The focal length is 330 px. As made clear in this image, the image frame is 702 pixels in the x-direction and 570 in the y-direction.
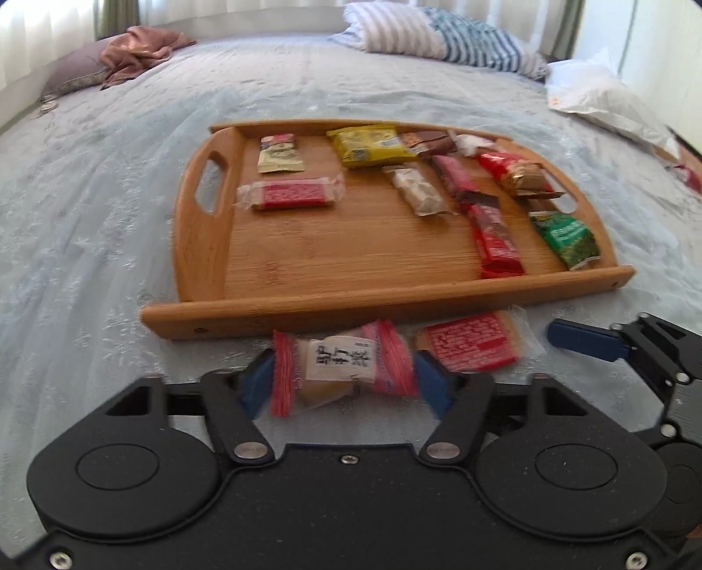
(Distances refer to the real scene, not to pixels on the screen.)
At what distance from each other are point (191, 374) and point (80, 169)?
1.059 ft

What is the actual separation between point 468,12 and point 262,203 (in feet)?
5.649

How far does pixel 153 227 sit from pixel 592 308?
1.163 feet

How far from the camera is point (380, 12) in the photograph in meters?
0.911

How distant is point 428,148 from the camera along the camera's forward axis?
32.1cm

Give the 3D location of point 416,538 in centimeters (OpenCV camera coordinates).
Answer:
(1.0, 4.0, 3.8)

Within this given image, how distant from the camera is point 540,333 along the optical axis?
18.9cm

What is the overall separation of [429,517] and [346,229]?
0.676ft

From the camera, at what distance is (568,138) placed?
0.454m

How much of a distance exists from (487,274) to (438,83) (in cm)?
67.1

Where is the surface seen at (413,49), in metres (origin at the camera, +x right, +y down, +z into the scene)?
(0.225, -0.795, 0.930)

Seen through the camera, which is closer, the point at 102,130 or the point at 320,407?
the point at 320,407

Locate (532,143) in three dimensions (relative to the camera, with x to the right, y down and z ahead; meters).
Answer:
(0.288, -0.210, 0.427)

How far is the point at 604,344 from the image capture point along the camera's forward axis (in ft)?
0.487

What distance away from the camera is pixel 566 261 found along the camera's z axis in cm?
22.1

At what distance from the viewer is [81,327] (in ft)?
0.507

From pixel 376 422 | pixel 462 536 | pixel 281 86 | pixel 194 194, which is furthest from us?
pixel 281 86

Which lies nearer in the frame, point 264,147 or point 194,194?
point 194,194

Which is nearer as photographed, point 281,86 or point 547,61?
point 281,86

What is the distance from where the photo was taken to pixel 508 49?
3.337 ft

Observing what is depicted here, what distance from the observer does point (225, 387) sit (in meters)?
0.087

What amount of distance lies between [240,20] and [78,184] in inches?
56.57

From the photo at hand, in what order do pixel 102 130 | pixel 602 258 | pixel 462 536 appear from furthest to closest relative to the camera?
pixel 102 130 → pixel 602 258 → pixel 462 536
